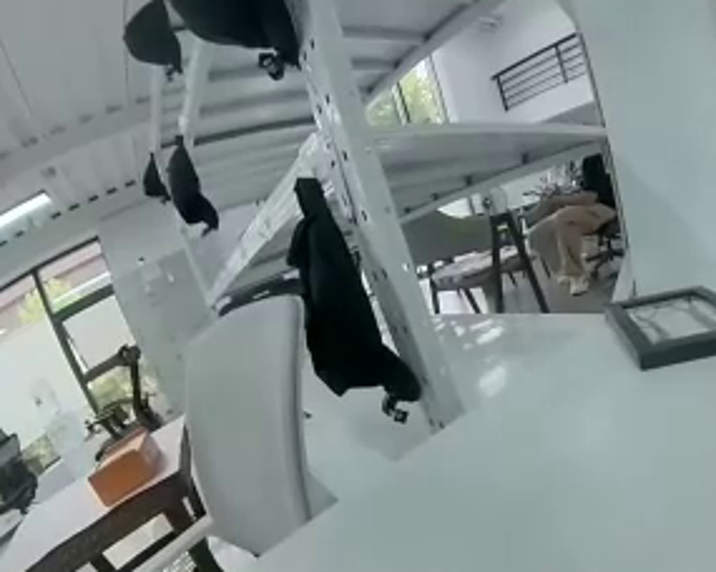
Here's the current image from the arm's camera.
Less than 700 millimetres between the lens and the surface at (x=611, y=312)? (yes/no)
yes

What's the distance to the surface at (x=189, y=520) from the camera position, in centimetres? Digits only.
82.7

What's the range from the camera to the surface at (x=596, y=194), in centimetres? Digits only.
268.1

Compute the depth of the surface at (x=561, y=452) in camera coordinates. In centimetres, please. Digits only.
16.7

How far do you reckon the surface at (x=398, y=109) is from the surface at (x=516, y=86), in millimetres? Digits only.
1910

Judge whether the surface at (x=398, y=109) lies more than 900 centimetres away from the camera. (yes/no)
no

